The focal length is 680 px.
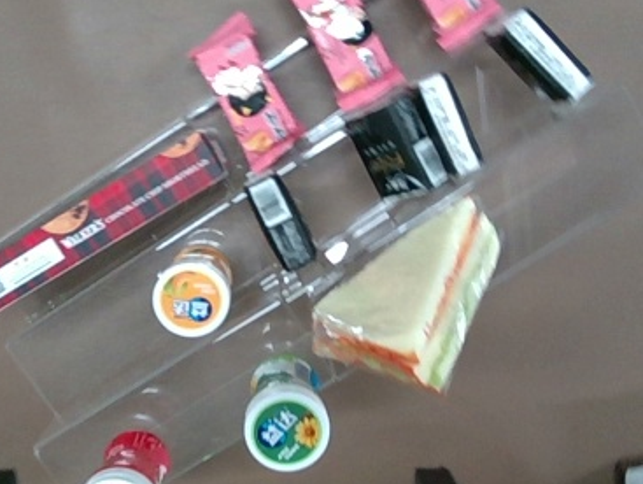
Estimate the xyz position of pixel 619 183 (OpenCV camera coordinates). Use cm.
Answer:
(27.8, -5.5, 65.7)

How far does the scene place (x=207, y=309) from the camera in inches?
18.82

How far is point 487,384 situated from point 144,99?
1.413 ft

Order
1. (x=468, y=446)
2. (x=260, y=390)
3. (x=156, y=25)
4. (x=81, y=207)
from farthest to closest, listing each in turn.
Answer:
(x=468, y=446)
(x=156, y=25)
(x=81, y=207)
(x=260, y=390)

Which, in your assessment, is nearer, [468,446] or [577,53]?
[577,53]

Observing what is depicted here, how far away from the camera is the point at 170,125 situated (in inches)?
24.34

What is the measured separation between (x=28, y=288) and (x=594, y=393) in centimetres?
54.0

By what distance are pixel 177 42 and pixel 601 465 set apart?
585 millimetres

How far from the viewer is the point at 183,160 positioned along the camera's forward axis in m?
0.515

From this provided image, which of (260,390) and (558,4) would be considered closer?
(260,390)

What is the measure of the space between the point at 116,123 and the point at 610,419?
562 mm

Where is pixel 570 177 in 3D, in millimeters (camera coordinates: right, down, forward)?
(232, -60, 653)

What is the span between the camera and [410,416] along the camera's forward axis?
2.225 feet

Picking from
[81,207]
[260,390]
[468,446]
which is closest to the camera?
[260,390]

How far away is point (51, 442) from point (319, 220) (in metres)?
0.341

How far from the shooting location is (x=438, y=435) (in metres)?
0.683

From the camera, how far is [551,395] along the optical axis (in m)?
0.684

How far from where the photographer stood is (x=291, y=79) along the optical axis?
62.0 centimetres

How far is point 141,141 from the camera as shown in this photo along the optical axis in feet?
2.035

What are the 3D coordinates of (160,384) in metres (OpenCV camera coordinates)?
(-0.156, 0.138, 0.640)

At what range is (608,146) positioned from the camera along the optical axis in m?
0.651

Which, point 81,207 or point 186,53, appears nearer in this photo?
point 81,207

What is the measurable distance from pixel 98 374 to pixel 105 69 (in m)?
0.286
